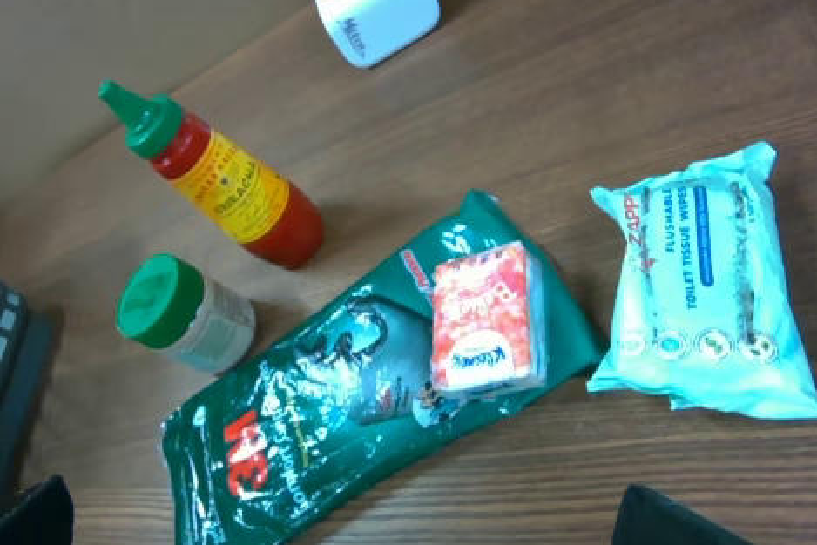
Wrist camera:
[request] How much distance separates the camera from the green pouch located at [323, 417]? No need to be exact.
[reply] About 349 millimetres.
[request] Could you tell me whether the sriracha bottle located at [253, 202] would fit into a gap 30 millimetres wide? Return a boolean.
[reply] false
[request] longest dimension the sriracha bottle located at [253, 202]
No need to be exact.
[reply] I make the sriracha bottle located at [253, 202] about 180 millimetres.
